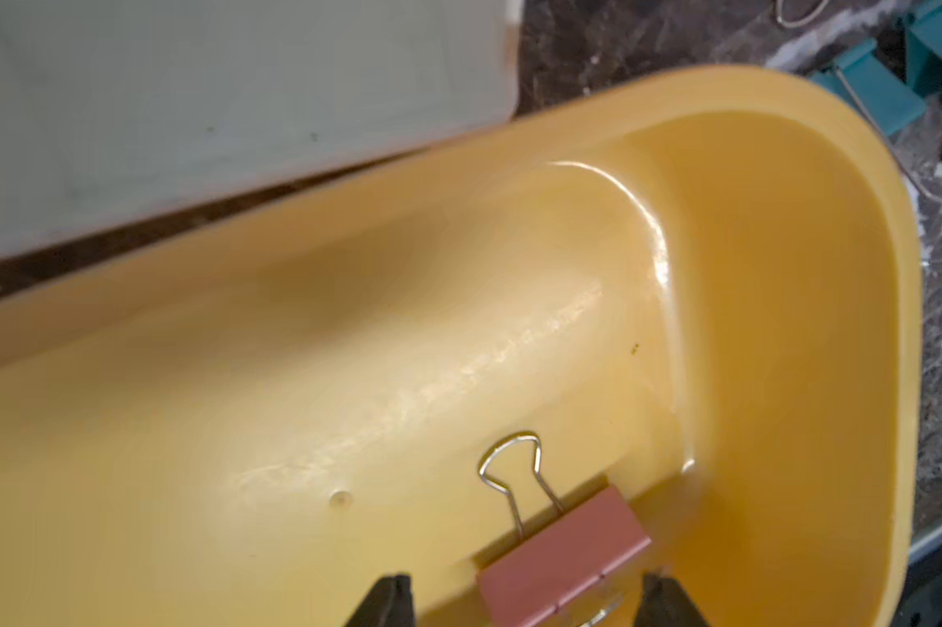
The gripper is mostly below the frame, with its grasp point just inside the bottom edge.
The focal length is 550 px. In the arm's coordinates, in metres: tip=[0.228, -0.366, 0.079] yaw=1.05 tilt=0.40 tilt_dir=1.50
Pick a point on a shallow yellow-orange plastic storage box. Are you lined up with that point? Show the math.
Shallow yellow-orange plastic storage box: pixel (94, 498)
Going straight down, the gripper lands at: (447, 431)
Gap right in the picture ~ -0.079 m
Gap up in the picture ~ -0.001 m
Picture right, in the arm's axes = (cos(yaw), sin(yaw)) = (cos(1.05), sin(1.05)) = (0.498, 0.867)
Picture up, in the arm's axes = (-sin(yaw), cos(yaw)) = (-0.867, 0.498)
Move = gap right * picture right + gap up * picture up = -0.079 * (0.498, 0.867) + (-0.001) * (-0.867, 0.498) = (-0.038, -0.069) m
New position = tip + move = (0.228, -0.366) + (-0.038, -0.069) = (0.190, -0.435) m
Length of the move = sqrt((-0.038)**2 + (-0.069)**2) = 0.079 m
Lined up (within 0.02 m)? 0.079 >= 0.02, so no
